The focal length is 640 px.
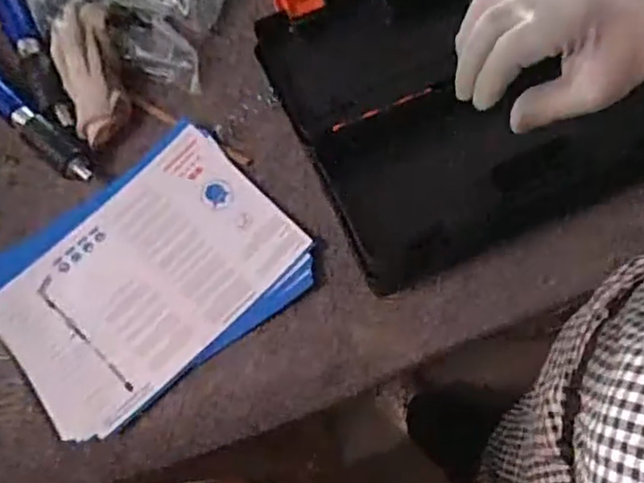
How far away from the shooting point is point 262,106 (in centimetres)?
70.6

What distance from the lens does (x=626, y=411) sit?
10.45 inches

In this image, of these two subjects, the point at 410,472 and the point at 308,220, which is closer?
the point at 308,220

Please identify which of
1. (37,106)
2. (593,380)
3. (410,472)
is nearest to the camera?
(593,380)

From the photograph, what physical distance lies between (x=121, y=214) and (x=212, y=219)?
0.299 feet

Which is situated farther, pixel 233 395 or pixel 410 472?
pixel 410 472

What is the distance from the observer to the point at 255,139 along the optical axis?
0.695m

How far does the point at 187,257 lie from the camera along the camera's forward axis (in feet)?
2.163

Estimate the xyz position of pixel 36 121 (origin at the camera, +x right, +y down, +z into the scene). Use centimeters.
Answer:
(-27.7, -11.6, 69.9)

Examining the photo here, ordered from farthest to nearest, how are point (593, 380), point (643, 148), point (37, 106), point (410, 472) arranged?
point (410, 472) > point (37, 106) > point (643, 148) > point (593, 380)

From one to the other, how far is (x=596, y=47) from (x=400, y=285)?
1.035 ft

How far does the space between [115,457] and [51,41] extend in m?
0.417

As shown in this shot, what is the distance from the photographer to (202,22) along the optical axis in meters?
0.734

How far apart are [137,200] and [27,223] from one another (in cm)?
11.4

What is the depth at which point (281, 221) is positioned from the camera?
644 millimetres

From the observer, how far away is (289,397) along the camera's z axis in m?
0.613

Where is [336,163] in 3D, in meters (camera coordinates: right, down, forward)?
(0.016, -0.071, 0.609)

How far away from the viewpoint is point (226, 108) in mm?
712

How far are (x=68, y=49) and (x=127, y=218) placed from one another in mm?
175

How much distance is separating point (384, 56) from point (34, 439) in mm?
477

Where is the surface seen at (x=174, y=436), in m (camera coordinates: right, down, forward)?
(-0.136, 0.186, 0.618)

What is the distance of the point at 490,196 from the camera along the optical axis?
60.8cm

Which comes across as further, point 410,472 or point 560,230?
point 410,472
